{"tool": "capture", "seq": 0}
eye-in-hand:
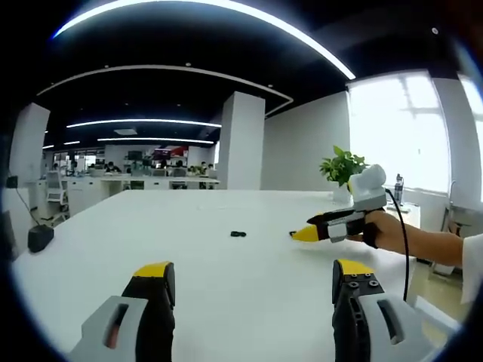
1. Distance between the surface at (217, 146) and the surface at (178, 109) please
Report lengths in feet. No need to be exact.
6
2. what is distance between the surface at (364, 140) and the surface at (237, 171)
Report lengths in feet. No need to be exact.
8
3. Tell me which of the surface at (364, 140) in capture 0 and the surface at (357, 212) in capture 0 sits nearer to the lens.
surface at (357, 212) in capture 0
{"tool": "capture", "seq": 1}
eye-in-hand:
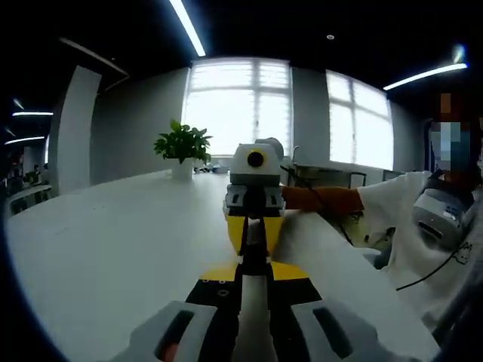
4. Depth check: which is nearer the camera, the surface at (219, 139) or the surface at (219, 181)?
surface at (219, 181)
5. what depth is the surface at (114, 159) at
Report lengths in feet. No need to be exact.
7
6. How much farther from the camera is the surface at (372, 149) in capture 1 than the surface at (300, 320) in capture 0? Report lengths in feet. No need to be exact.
7
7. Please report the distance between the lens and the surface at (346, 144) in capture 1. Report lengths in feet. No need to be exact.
7
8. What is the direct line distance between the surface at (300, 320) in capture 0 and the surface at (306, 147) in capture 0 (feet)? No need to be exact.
10
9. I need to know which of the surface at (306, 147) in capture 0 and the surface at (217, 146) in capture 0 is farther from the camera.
surface at (217, 146) in capture 0
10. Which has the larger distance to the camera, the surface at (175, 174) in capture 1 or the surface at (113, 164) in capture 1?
surface at (113, 164) in capture 1
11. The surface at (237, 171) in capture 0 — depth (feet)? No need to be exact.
10
